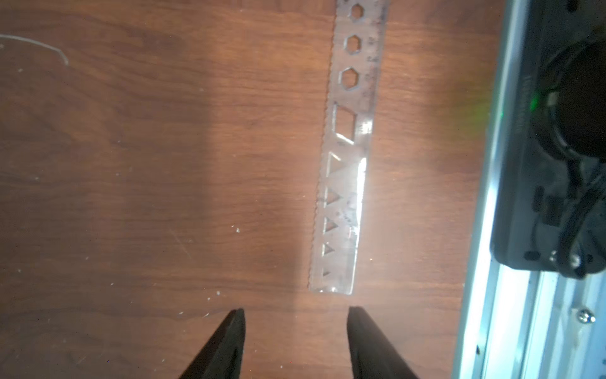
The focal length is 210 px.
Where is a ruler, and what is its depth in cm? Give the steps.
Pixel: (344, 163)
Edge pixels: (322, 143), (369, 147)
Span in pixels = √((369 − 322)² + (147 − 143)²) = 47 px
Physical span ≈ 3.2 cm
Depth = focal length × physical span / span in pixels = 210 × 3.2 / 47 = 14.3 cm
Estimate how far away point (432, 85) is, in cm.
13.9
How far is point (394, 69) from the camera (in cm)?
13.7
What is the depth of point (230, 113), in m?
0.140
